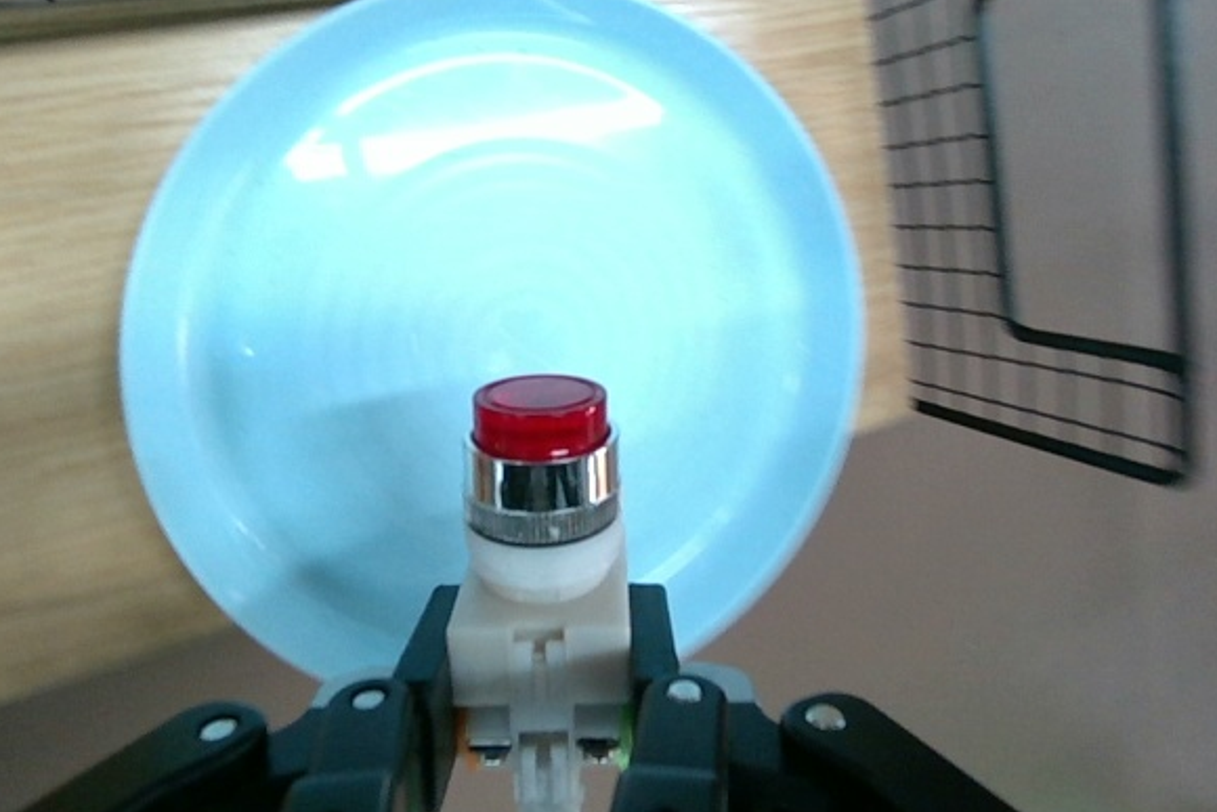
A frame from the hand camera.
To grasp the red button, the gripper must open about 1.0 in.
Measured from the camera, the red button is 5.8 in away.
